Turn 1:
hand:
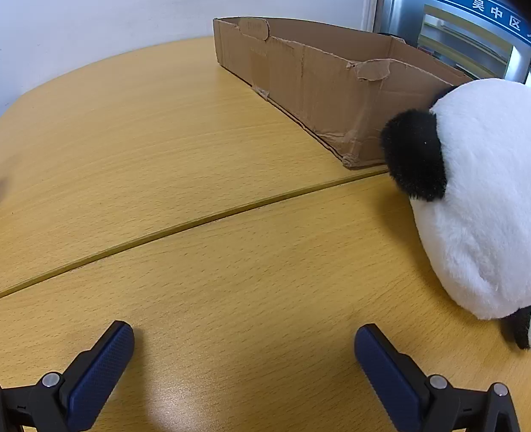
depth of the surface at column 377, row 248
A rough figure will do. around 0.14 m
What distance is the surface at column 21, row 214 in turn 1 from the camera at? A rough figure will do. around 0.14 m
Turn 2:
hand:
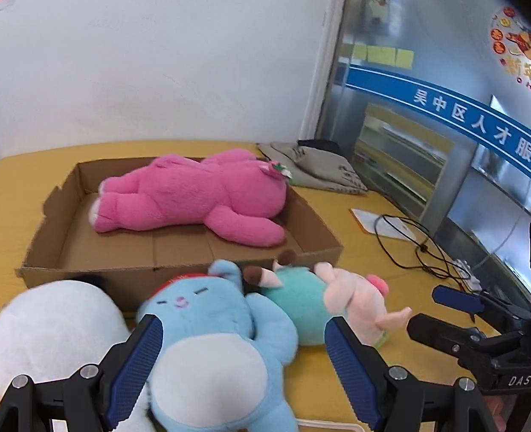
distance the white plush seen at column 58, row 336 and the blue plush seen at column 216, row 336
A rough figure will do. around 0.13 m
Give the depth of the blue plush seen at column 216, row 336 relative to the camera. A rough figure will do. around 0.20 m
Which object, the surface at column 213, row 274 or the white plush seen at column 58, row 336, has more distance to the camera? the surface at column 213, row 274
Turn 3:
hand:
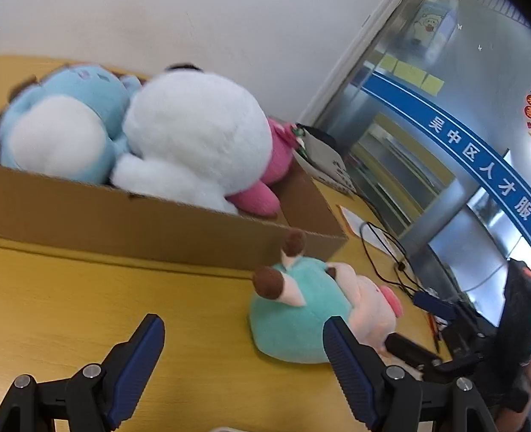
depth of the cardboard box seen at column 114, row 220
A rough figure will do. around 0.18 m
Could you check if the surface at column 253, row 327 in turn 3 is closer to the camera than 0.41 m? yep
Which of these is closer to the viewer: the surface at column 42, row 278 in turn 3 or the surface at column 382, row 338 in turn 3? the surface at column 42, row 278 in turn 3
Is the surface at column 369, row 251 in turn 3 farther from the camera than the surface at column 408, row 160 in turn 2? nope
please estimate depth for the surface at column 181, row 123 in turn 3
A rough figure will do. around 0.20 m
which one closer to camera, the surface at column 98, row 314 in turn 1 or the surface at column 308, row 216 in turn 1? the surface at column 98, row 314 in turn 1
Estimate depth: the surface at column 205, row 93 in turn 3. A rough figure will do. around 0.21 m
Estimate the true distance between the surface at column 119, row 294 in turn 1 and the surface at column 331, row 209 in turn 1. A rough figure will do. around 0.13 m
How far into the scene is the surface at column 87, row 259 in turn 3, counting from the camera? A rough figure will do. around 0.19 m
